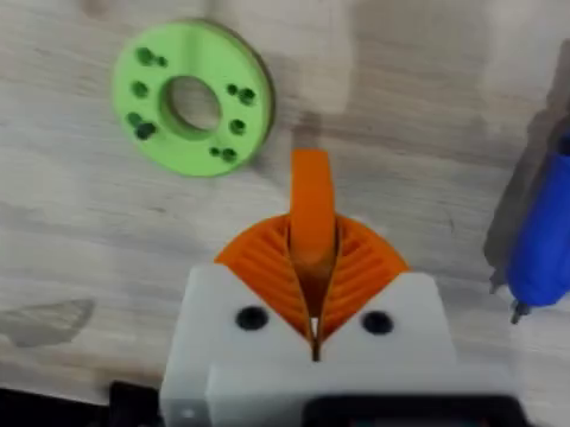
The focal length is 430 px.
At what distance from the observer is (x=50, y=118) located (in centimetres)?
28.2

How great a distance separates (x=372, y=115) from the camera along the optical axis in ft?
0.845

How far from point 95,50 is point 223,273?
0.174m

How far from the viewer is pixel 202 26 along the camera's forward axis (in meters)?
0.228

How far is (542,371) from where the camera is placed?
1.146ft

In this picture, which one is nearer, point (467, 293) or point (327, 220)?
point (327, 220)

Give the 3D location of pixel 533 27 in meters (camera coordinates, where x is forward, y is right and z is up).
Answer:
(0.222, 0.131, 0.098)

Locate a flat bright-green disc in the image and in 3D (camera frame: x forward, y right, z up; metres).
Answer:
[194, 97], at (0.262, -0.054, 0.070)

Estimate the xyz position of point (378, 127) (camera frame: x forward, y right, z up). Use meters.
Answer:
(0.261, 0.057, 0.052)

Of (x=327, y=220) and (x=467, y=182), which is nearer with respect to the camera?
(x=327, y=220)

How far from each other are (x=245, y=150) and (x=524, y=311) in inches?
8.40

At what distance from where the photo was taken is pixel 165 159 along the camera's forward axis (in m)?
0.267

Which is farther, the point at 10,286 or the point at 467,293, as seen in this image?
the point at 10,286

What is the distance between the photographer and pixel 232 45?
228mm

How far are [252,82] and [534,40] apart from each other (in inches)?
6.03

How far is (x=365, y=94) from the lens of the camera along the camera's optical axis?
0.251 meters

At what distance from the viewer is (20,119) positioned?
285 mm

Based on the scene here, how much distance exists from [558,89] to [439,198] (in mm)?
91
